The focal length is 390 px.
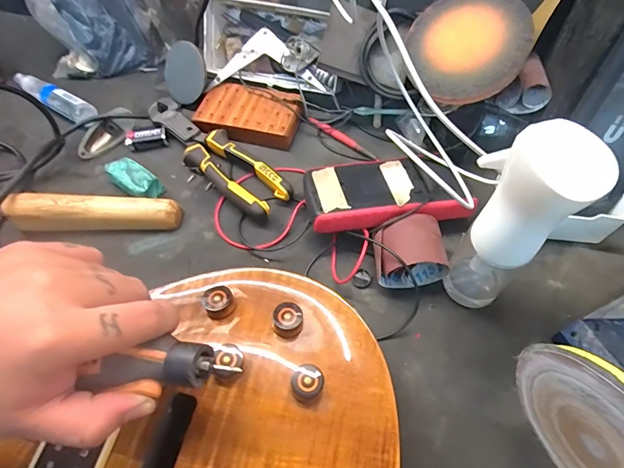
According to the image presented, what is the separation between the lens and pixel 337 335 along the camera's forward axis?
12.46 inches

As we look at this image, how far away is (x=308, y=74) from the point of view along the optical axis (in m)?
0.480

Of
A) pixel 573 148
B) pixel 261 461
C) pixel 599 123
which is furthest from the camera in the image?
pixel 599 123

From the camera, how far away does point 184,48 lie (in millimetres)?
492

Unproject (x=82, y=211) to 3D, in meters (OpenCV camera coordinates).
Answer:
(-0.232, -0.023, 0.409)

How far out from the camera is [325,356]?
308mm

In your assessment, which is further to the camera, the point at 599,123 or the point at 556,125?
the point at 599,123

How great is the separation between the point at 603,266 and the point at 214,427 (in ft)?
1.283

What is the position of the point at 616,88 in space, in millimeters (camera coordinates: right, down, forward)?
(247, -118, 298)

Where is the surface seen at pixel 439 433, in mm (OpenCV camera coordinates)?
(106, 166, 314)

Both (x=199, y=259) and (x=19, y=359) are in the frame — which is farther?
(x=199, y=259)

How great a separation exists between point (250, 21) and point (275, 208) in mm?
264

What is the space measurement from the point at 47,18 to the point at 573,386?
2.280ft

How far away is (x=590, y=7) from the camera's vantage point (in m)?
0.332

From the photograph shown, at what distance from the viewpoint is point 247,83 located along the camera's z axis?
0.499m

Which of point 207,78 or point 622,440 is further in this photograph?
point 207,78

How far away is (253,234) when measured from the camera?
0.418 meters

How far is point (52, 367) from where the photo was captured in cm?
19.9

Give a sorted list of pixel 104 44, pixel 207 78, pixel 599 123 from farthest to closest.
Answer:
pixel 104 44, pixel 207 78, pixel 599 123

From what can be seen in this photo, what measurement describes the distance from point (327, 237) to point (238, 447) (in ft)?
0.676

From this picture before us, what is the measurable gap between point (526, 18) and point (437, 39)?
0.083 meters

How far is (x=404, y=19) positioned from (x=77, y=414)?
447 millimetres

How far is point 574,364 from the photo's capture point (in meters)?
0.207
